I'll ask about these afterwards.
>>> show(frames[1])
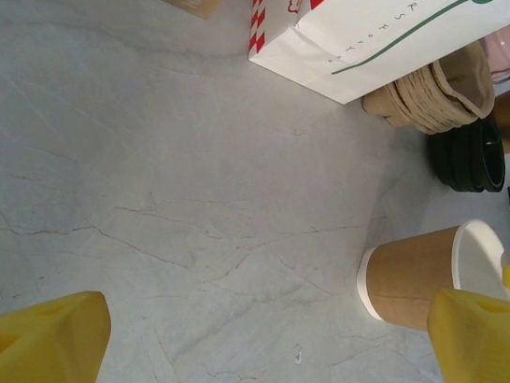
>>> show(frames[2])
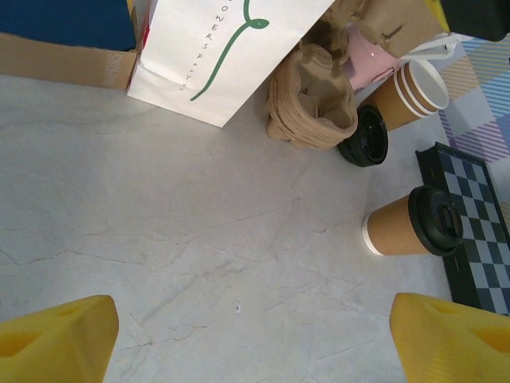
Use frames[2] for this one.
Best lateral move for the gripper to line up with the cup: right.
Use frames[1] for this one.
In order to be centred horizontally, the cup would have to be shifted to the left.
